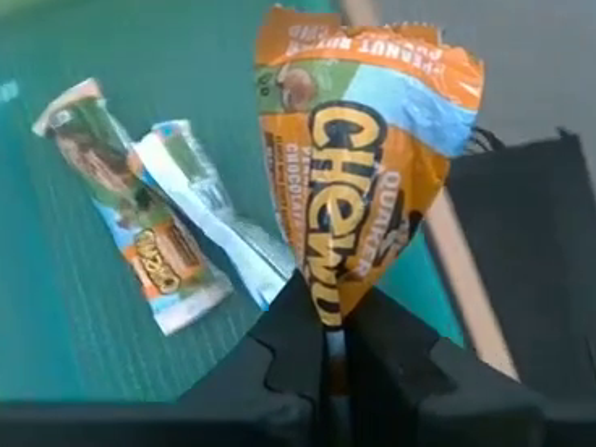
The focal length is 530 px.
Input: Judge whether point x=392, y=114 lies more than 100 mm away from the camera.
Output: no
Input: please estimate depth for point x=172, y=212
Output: 263 mm
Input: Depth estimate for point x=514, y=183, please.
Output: 283 mm
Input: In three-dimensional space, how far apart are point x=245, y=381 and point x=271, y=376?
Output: 3 mm
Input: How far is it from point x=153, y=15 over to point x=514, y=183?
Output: 220 mm
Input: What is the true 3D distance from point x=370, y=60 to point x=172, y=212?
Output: 201 mm
